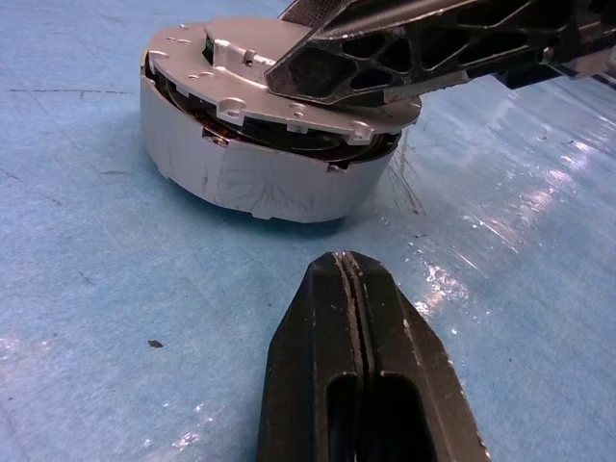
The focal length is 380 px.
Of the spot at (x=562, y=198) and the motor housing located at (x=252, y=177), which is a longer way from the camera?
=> spot at (x=562, y=198)
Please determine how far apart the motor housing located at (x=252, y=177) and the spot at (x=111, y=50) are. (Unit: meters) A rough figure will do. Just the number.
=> 0.13
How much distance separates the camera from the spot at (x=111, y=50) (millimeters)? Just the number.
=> 184
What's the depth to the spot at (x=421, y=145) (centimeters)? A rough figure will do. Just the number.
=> 21
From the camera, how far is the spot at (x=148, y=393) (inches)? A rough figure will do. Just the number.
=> 3
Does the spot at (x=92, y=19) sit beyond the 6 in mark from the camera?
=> yes
